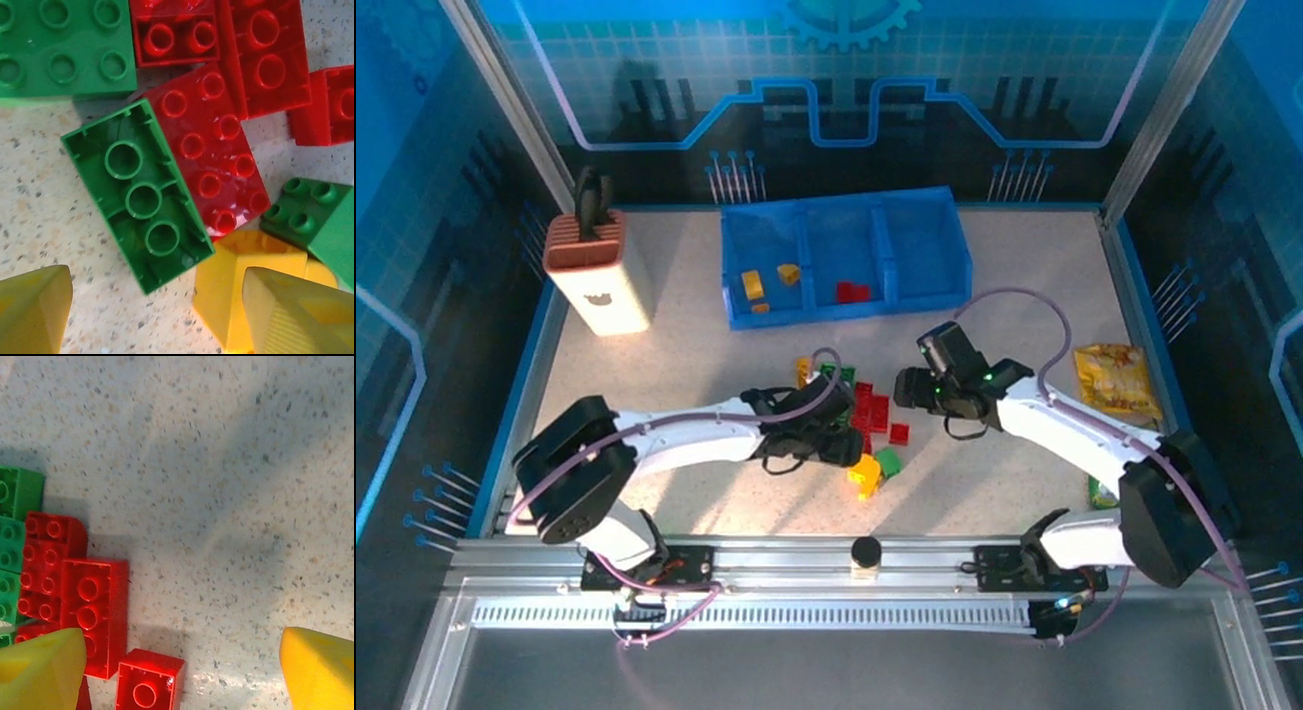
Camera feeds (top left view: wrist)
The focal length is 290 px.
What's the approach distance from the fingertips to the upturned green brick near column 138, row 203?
About 2.1 centimetres
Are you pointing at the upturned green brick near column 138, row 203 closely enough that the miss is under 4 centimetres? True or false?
True
